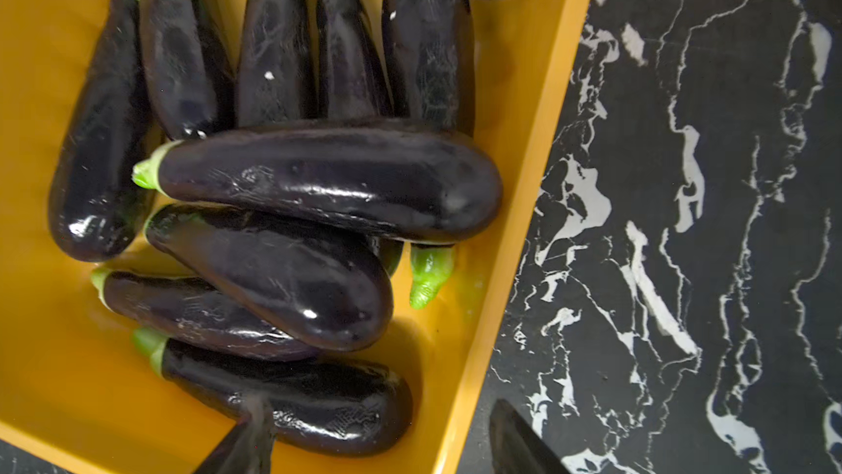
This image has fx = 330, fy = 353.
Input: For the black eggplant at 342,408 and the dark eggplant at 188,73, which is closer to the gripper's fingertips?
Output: black eggplant
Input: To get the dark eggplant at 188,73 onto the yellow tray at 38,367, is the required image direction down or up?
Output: down
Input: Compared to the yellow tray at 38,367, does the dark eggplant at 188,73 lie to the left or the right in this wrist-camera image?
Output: right
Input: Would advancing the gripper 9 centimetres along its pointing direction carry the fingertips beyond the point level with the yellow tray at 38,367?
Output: yes
